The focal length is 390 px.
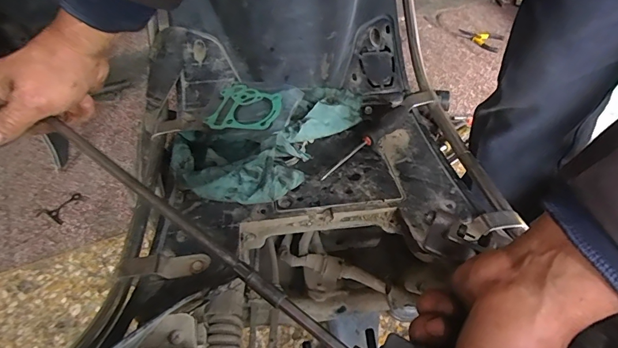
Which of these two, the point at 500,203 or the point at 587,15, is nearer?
the point at 587,15

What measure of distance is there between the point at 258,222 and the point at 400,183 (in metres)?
0.193

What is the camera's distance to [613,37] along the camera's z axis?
0.379 m

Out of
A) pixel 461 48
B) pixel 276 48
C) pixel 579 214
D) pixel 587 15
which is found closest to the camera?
pixel 579 214

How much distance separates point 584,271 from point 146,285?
0.365 metres

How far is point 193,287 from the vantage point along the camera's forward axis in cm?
38.5

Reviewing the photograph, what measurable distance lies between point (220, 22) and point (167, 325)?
50.9 centimetres

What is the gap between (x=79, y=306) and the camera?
2.323 feet

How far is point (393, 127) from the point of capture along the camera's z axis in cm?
56.5

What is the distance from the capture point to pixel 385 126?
0.558m

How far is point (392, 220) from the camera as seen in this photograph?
46.9 cm

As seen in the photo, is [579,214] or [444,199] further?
[444,199]

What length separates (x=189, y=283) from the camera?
15.38 inches

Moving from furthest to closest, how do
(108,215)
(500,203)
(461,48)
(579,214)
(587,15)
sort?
(461,48) > (108,215) > (500,203) > (587,15) > (579,214)

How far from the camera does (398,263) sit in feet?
1.886

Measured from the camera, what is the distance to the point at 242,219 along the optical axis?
1.508ft

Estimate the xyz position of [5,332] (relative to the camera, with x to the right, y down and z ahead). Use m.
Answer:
(-0.531, 0.278, 0.677)

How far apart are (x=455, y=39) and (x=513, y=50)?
980 mm

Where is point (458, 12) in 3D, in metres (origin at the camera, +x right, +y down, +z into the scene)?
(0.562, -0.608, 1.454)

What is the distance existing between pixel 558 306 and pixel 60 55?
39.3cm

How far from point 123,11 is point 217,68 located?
0.291 metres

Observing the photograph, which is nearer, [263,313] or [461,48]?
[263,313]

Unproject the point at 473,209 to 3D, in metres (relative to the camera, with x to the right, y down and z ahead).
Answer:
(0.198, 0.043, 0.468)
